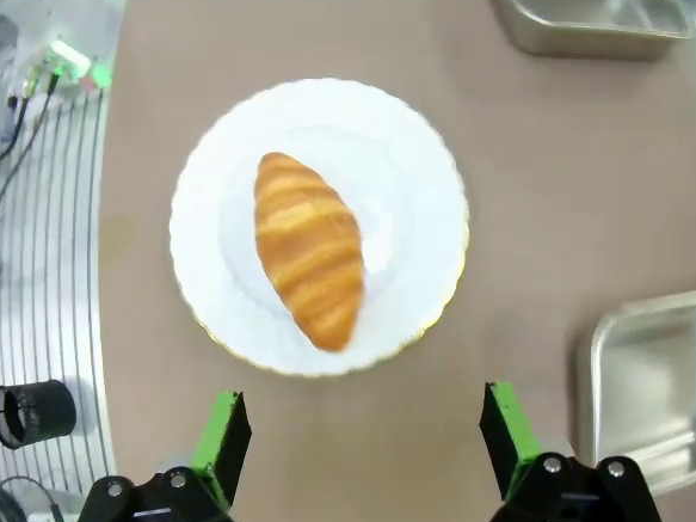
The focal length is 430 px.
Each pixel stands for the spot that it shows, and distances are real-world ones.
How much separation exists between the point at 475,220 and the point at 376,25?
0.637ft

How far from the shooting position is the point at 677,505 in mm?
244

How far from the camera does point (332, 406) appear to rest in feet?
0.978

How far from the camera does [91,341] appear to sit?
19.07 inches

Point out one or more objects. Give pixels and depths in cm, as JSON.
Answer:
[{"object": "floor grating", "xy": [19, 258], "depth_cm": 52.5}, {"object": "croissant", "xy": [308, 264], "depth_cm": 27.0}]

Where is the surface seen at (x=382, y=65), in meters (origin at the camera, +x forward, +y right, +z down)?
(0.335, 0.029, -0.164)

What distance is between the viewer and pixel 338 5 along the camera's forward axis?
35.1cm

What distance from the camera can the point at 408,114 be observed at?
0.310 meters

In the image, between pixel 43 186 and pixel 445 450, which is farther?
pixel 43 186

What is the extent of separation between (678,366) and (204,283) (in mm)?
383

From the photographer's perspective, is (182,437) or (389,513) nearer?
(389,513)

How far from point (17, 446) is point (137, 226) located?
1.123ft

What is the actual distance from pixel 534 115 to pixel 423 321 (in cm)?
19.0

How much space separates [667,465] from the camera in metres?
0.251

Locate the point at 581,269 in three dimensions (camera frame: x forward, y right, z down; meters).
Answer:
(0.290, 0.175, 0.005)

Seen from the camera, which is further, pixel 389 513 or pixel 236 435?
pixel 389 513

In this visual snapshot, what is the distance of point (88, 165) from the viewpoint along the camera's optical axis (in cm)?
52.8

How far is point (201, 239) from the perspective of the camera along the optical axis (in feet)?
1.051
